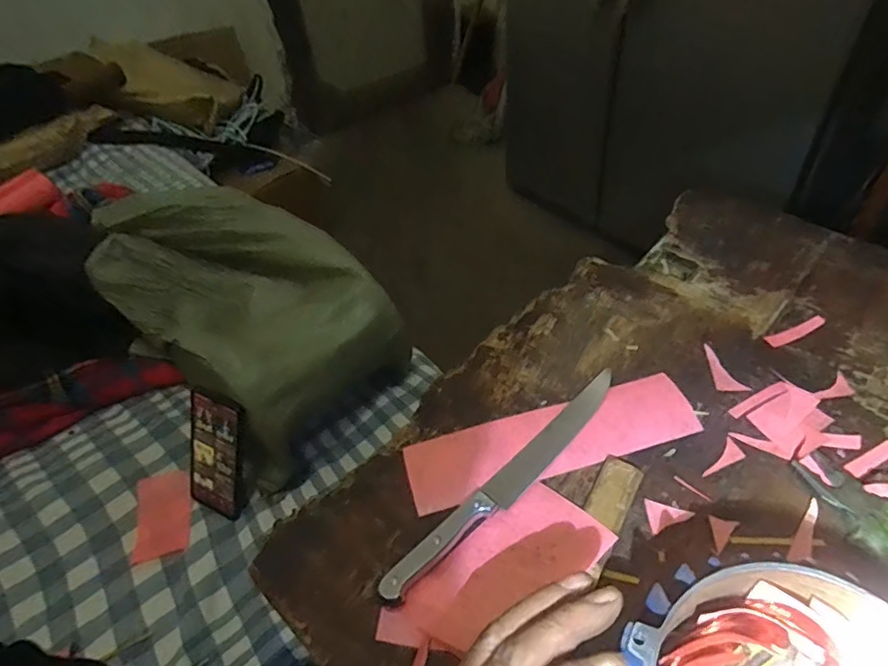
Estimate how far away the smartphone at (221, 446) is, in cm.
68.0
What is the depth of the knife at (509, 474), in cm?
48.0
